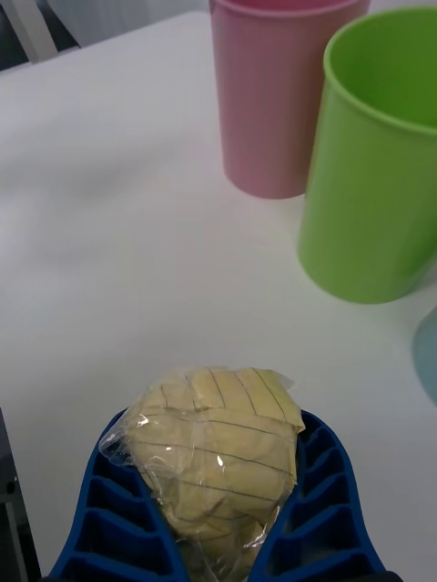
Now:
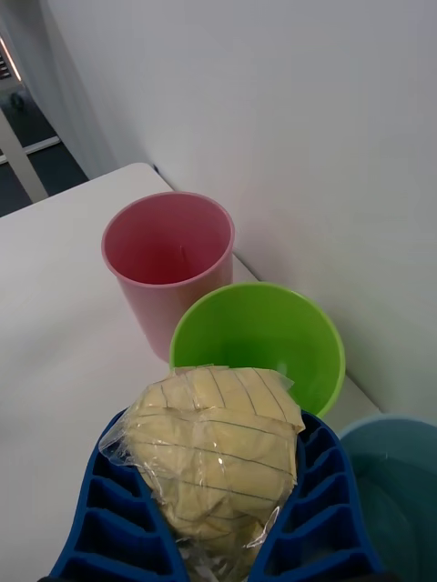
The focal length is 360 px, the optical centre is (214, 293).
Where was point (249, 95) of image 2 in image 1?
out of view
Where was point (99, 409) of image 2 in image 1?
[175, 231]
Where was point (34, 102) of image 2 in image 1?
out of view
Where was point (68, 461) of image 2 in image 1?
[143, 281]
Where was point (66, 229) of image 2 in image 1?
[117, 62]
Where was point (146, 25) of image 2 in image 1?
out of view
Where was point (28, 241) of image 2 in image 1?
[73, 74]
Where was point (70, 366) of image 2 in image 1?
[135, 190]
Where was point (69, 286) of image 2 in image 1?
[126, 116]
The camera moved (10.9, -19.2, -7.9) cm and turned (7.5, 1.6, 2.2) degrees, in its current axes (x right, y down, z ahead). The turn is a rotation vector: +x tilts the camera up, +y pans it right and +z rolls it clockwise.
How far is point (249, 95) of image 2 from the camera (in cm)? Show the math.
Match in image 1: out of view, so can't triangulate
Depth by eye ≈ 45.0 cm
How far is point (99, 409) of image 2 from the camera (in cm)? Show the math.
Match in image 1: (175, 231)
Lens distortion: small
With the camera's turn undone = (175, 231) rotated by (-7.5, -1.6, -2.2) degrees = (164, 280)
Parallax in y = 280 − 409 = -129 px
Pixels from centre = 280 − 293 = -13 px
Depth = (focal length × move down − pixels from centre × move ahead) ÷ parallax = (360 × (-19.2) − (-13) × (-7.9)) ÷ (-129) = (-6912 − 102.7) ÷ (-129) = -7014.7 ÷ (-129) = 54.4 cm
